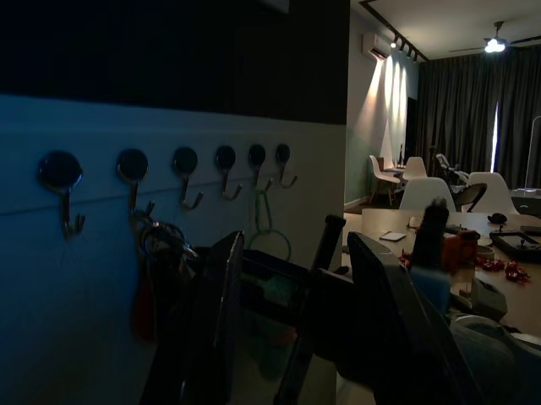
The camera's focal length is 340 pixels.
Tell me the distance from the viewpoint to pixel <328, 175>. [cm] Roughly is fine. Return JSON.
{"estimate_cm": 45}
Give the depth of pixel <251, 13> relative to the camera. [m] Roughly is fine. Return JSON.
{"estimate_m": 0.31}
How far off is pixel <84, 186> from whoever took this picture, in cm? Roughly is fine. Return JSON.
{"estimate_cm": 19}
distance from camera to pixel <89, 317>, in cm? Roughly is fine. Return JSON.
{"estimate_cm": 20}
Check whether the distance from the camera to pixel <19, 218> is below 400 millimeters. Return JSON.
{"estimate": true}
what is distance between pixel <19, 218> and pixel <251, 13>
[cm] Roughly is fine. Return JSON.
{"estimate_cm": 26}
